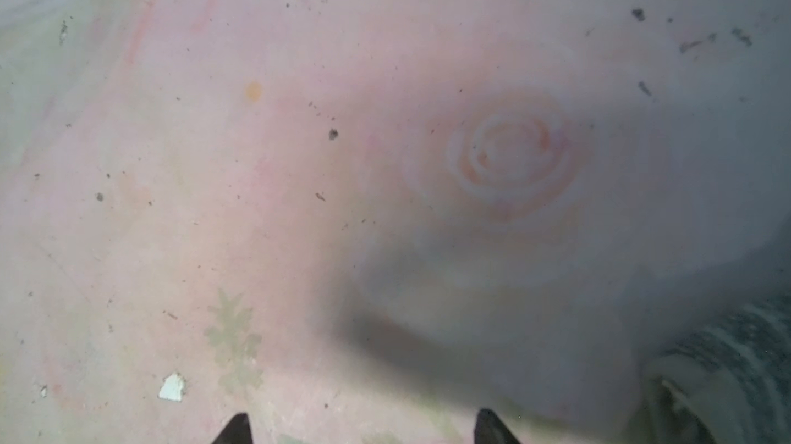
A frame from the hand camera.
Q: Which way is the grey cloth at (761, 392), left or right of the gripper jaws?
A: Right.
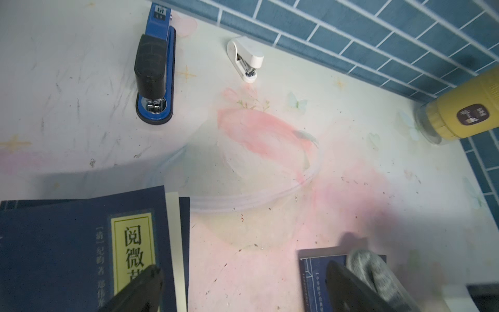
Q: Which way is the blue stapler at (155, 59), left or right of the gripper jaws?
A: Left.
